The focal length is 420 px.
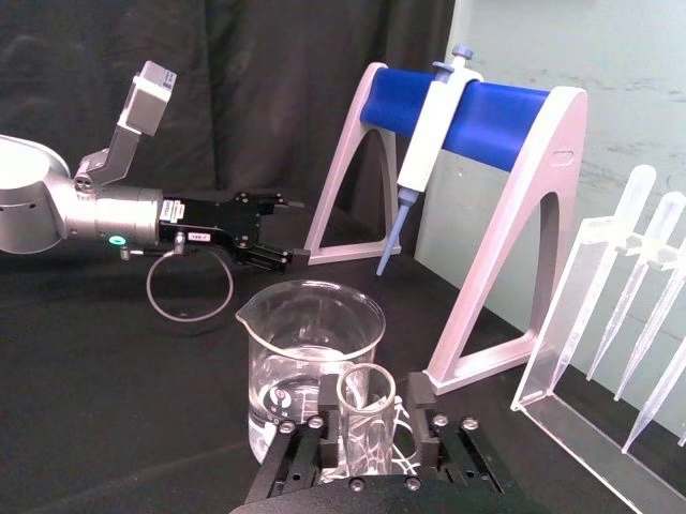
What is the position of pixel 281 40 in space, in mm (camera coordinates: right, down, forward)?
(-113, -405, 780)

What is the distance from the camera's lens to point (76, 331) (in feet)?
1.370

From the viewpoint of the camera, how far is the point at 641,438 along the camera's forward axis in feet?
1.241

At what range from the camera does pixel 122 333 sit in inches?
16.62

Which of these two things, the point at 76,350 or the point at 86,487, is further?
the point at 76,350

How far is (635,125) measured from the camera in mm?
629

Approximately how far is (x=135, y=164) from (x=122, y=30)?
0.712 ft

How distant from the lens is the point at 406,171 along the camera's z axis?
0.416m

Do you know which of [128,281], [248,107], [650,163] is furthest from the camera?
[248,107]

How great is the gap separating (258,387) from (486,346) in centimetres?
30.7

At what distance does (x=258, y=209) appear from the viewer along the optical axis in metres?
0.472

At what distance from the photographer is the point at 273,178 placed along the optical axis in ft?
2.951

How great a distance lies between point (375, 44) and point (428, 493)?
0.897 metres

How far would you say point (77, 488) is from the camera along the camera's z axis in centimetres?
28.0

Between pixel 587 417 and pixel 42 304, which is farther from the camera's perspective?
pixel 42 304

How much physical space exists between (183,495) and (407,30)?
0.870 meters

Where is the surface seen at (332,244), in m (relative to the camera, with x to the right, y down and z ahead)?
(-0.015, -0.021, 0.681)

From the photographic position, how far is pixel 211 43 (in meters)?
0.732

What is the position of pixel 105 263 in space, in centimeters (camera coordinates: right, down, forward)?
(-30.4, 0.8, 53.8)

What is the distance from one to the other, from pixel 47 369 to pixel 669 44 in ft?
2.757

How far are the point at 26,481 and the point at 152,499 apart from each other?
8.6 centimetres

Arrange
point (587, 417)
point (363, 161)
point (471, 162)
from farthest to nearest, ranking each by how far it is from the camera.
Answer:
point (363, 161) → point (471, 162) → point (587, 417)

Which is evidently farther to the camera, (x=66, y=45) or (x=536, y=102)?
(x=66, y=45)
